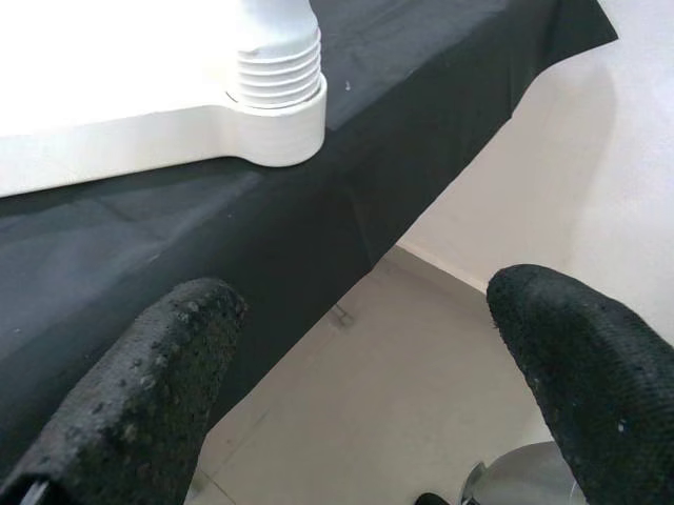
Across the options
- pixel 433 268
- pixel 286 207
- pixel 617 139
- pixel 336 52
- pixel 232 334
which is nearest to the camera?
pixel 232 334

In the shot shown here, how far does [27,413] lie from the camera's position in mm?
187

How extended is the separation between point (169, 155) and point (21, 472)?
0.214 m

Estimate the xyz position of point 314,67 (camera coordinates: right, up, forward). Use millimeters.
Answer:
(-13, 91, 212)

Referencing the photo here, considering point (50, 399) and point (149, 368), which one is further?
point (50, 399)

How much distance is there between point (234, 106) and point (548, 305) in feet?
0.612

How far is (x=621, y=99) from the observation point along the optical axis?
0.533m

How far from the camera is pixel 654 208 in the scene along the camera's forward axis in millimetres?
593

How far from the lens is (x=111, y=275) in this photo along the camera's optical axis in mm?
204

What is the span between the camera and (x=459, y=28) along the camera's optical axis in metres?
0.365

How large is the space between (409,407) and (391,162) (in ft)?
2.143

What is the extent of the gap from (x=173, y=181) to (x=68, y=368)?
106 millimetres

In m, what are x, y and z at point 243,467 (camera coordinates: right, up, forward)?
(-0.178, -0.400, 0.794)

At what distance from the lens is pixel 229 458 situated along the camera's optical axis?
80.3cm

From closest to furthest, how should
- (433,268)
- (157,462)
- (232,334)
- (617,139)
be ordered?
1. (157,462)
2. (232,334)
3. (617,139)
4. (433,268)

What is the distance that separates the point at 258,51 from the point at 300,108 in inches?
1.45

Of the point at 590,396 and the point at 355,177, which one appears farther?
the point at 355,177

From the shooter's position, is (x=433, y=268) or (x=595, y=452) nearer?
(x=595, y=452)

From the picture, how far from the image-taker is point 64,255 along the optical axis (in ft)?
0.665

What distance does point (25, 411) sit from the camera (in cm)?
18.6

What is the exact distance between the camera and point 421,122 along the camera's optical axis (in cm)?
33.3

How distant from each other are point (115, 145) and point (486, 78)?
1.036 ft

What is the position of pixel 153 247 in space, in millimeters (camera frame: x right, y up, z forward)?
(-93, 2, 214)
